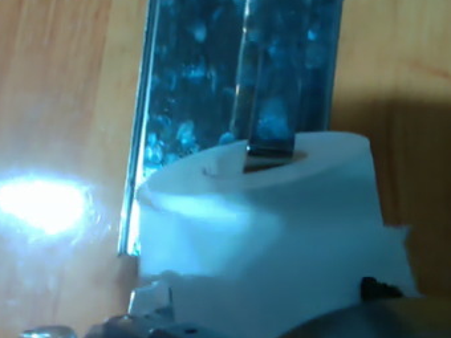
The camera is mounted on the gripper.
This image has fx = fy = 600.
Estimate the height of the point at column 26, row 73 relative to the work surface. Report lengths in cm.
~0.0 centimeters
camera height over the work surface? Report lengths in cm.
~31.1 centimeters
